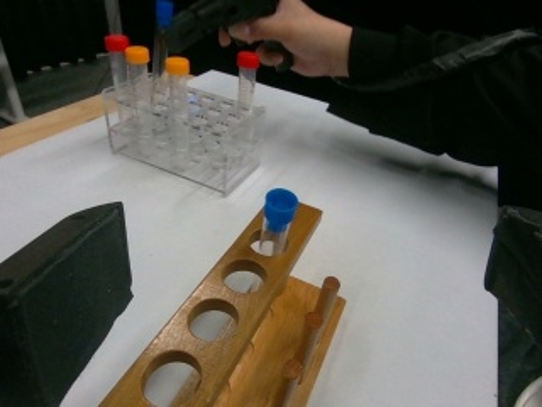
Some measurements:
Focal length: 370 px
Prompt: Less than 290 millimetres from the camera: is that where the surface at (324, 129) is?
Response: nope

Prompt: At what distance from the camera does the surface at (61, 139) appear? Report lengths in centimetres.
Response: About 43.5 centimetres.

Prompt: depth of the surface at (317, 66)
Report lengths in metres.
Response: Around 0.410 metres.

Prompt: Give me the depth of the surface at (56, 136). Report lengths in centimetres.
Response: Somewhere near 43.8 centimetres.

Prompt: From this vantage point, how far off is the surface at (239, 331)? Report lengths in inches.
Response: 6.3 inches, roughly.

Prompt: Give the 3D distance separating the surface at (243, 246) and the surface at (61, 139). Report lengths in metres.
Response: Approximately 0.344 metres.

